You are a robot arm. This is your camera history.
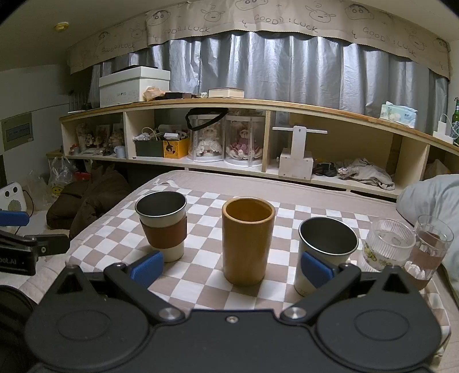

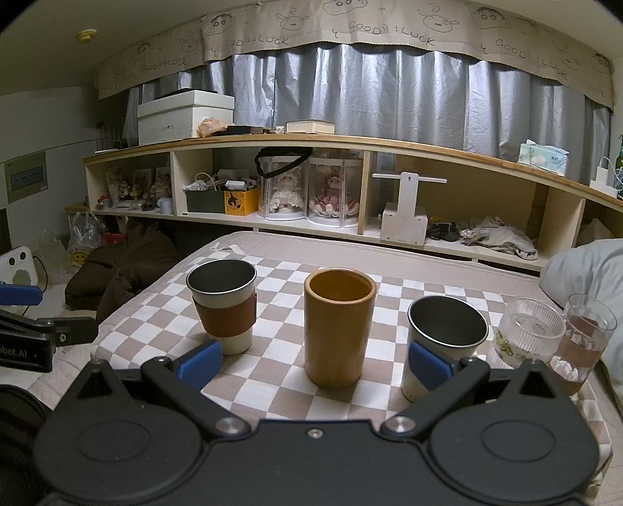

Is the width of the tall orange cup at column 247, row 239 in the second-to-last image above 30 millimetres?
Yes
